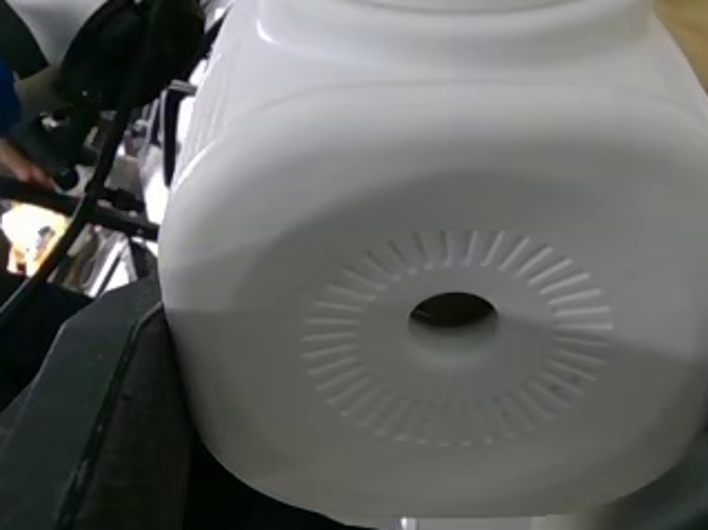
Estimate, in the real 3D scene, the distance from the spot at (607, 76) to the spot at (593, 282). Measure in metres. ~0.02 metres
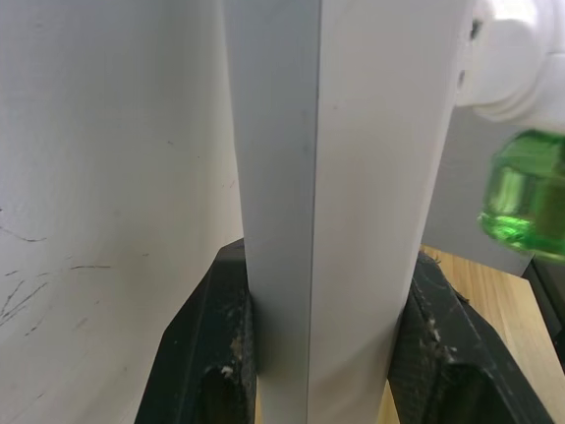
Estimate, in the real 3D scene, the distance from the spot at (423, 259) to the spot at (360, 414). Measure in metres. ~0.04 metres
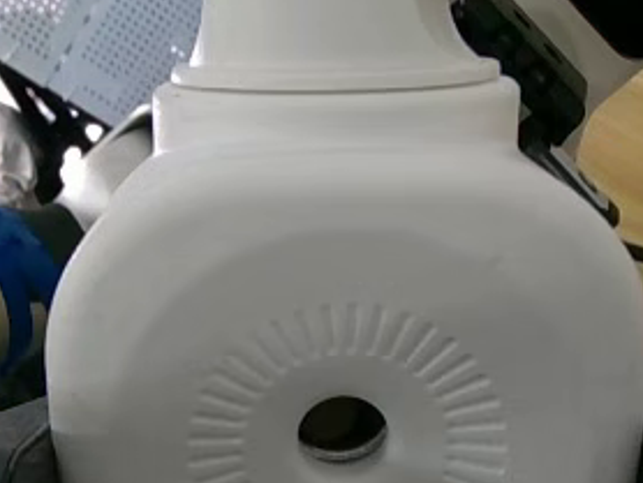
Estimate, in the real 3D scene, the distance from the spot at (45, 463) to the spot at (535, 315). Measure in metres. ~0.05 metres
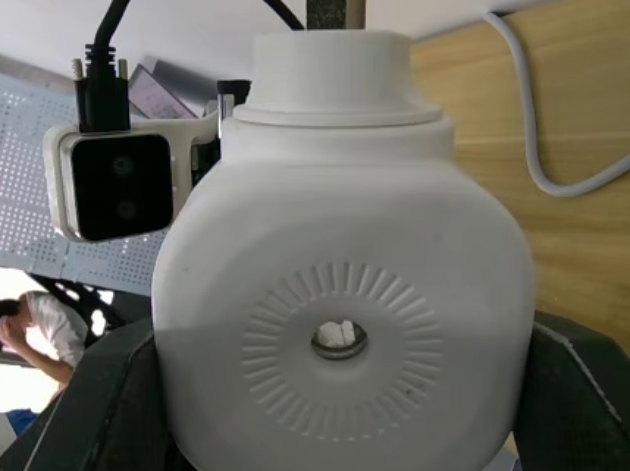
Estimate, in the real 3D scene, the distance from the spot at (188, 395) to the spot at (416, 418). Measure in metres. ~0.04 metres
